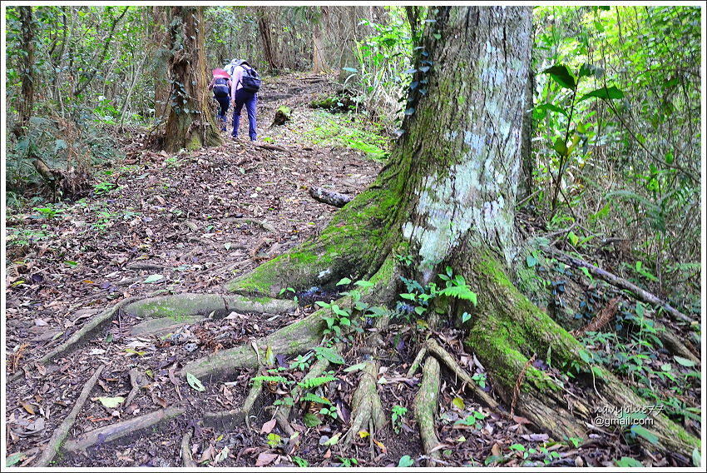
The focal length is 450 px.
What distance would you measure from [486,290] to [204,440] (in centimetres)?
232

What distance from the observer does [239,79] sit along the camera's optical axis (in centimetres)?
952

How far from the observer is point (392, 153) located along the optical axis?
14.5ft

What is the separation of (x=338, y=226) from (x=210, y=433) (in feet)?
6.96

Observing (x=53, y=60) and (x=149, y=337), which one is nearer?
(x=149, y=337)

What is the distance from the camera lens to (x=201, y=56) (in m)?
8.88

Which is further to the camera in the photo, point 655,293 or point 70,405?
point 655,293

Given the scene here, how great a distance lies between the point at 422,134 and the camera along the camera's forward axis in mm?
3861

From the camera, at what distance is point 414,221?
381 cm

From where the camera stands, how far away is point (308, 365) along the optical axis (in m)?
3.40

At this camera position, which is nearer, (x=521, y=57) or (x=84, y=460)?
(x=84, y=460)

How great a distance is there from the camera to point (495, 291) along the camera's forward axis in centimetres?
355

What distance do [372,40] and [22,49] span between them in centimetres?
752

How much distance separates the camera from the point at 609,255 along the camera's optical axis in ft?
14.9

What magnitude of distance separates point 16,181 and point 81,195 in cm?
100

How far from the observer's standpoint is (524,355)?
332 cm

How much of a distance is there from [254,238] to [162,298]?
1.68 metres

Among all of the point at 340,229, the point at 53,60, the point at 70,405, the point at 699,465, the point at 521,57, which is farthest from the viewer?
the point at 53,60

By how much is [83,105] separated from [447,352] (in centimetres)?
930

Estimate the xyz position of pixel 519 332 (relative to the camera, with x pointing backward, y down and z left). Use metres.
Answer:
(-3.39, 0.73, -1.25)

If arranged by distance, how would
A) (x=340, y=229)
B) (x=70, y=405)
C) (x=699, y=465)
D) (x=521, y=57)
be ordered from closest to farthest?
(x=699, y=465) < (x=70, y=405) < (x=521, y=57) < (x=340, y=229)

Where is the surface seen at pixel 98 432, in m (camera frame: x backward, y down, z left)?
(-2.85, 1.24, 1.62)

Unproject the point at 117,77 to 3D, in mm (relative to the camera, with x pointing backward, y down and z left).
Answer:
(-13625, -4830, 7150)
